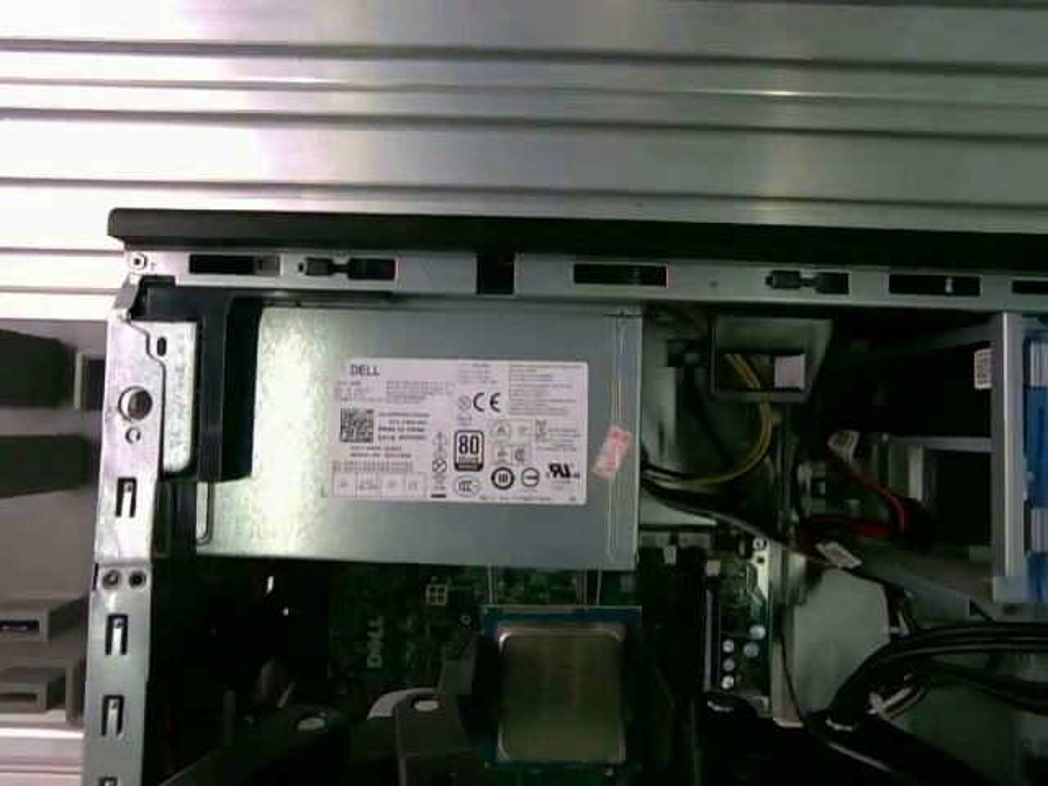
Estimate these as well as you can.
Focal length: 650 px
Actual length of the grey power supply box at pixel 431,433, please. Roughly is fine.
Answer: About 11 centimetres, I think.
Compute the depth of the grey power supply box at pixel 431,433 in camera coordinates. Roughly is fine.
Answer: Close to 20 centimetres.
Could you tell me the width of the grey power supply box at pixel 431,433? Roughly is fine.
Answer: Best guess: 8 centimetres.
